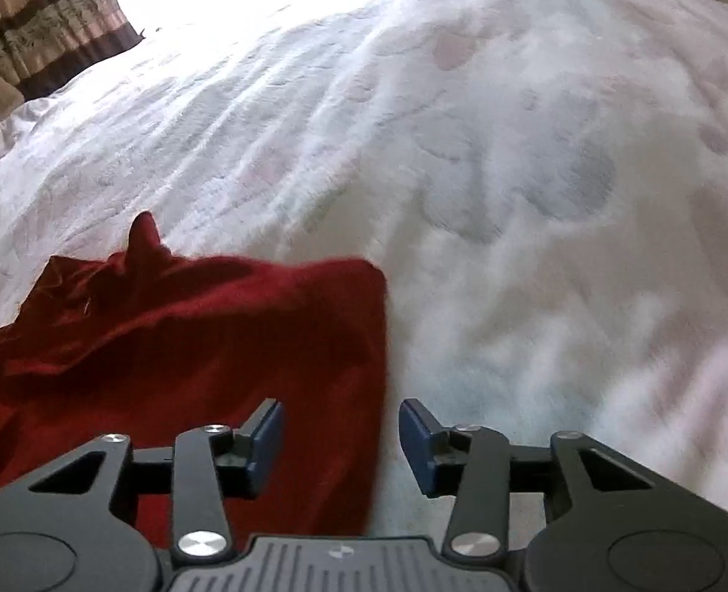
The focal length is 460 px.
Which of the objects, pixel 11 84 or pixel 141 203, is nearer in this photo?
pixel 141 203

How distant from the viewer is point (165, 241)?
34.8cm

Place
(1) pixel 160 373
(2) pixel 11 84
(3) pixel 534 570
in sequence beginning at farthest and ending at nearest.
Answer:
(2) pixel 11 84, (1) pixel 160 373, (3) pixel 534 570

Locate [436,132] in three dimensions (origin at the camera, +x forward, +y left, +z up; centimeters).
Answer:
(33.4, -5.6, 12.4)

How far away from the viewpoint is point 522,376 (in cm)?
19.1

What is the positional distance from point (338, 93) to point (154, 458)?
0.428 meters

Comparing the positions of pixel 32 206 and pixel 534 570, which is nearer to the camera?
pixel 534 570

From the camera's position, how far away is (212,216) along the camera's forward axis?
0.343 meters

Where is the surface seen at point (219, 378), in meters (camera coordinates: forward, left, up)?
(0.206, 0.067, -0.039)

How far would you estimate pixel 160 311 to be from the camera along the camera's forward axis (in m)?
0.250

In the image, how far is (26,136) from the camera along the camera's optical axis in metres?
0.936

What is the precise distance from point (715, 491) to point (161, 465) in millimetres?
182

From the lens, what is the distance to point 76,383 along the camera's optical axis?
232mm

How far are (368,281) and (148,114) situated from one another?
556 mm

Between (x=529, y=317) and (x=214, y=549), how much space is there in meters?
0.188

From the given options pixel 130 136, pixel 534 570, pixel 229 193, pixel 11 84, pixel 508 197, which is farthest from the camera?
pixel 11 84

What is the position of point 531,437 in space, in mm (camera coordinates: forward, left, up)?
(171, -67, -56)

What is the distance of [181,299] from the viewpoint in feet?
0.854

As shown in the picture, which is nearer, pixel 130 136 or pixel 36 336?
pixel 36 336

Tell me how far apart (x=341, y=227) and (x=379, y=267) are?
0.141 ft

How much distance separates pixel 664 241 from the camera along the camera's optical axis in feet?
0.690

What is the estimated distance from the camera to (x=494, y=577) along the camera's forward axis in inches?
1.96

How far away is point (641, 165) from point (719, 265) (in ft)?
0.270
